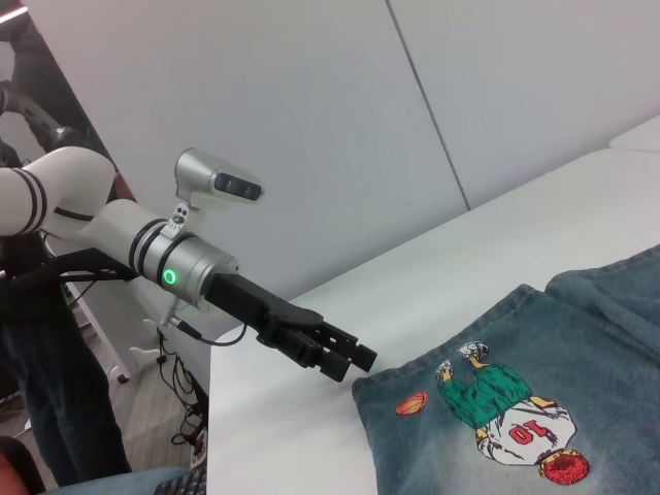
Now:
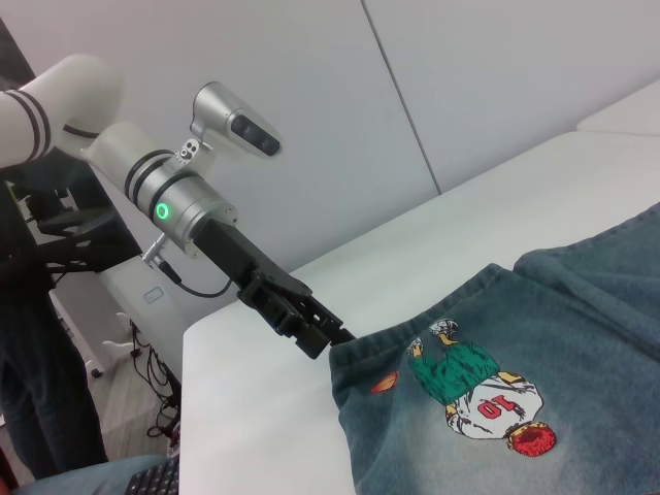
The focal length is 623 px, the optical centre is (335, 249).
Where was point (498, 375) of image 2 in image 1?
[530, 400]
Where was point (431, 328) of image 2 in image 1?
[461, 351]
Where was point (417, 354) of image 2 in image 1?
[446, 378]
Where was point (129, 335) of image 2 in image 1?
[155, 342]
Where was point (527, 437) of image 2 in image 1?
[559, 465]
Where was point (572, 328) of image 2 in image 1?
[606, 353]
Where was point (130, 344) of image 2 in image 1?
[156, 351]
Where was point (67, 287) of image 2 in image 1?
[96, 294]
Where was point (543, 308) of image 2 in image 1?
[576, 332]
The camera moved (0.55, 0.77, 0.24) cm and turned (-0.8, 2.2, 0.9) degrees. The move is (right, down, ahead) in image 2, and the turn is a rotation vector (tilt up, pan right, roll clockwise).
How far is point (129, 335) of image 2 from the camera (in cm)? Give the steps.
Same point in image 1: (155, 342)
Lens distortion: small
With the camera's turn undone = (155, 342) rotated by (0.8, -2.2, -0.9) degrees = (131, 337)
Parallax in x = 131 - 129 = 2 px, too small to triangulate
Depth ~ 246.2 cm
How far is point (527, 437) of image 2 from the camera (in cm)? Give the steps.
Same point in image 1: (559, 465)
Lens distortion: small
With the camera's turn undone = (559, 465) rotated by (0.8, -2.2, -0.9) degrees = (535, 449)
Parallax in y = 449 - 437 = 12 px
Pixels from centre = 449 - 249 = 200 px
Depth = (focal length * move down - pixels from centre * move ahead) / parallax = (623 * 0.77 - 200 * 0.24) / 12 = (479.71 - 48) / 12 = 431.71 / 12 = 36.0 cm
